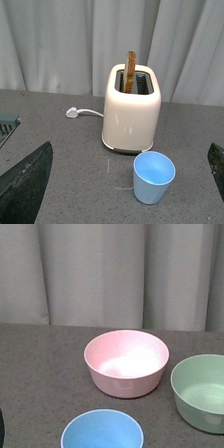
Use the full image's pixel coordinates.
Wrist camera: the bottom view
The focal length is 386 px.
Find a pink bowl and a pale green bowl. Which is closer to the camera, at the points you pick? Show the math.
Pink bowl: pixel (125, 363), depth ~ 60.0 cm
Pale green bowl: pixel (218, 390), depth ~ 54.0 cm
Comparison: 54.0 < 60.0
Closer: pale green bowl
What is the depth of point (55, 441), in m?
0.47
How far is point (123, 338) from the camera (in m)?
0.61
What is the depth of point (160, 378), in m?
0.57
